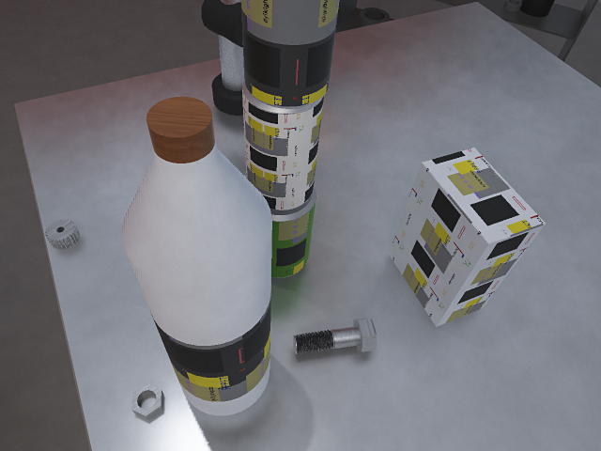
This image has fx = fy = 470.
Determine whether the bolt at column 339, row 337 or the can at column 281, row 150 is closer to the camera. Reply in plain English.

Comparing how far the bolt at column 339, row 337 and the can at column 281, row 150 are from the camera, the nearer is the can.

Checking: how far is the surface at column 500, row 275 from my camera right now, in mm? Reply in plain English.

The range from the camera to the surface at column 500, row 275 is 458 mm.

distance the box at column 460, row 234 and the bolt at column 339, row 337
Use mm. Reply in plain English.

The 3D distance between the box at column 460, row 234 and the bolt at column 339, row 337 comes to 154 mm.

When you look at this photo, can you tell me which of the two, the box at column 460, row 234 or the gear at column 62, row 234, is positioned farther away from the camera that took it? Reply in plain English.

In terms of distance to the camera, between the box at column 460, row 234 and the gear at column 62, row 234 the larger belongs to the gear.

